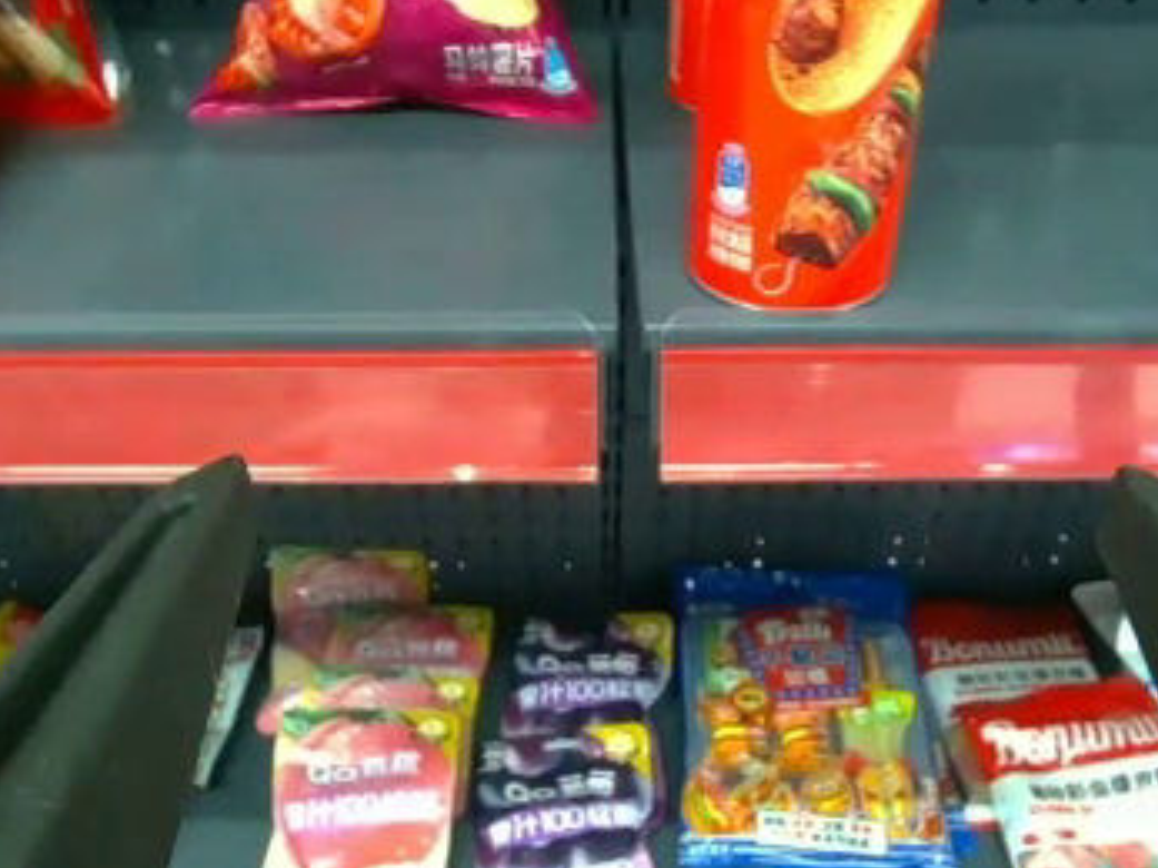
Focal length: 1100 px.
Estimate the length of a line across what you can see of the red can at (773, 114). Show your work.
Physical size ≈ 6.4 cm
Endpoints: (695, 109), (918, 124)
Apparent size = √((918 - 695)² + (124 - 109)²) = 224 px
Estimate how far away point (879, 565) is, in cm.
79.8
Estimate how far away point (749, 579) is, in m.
0.773
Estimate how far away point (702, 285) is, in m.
0.346
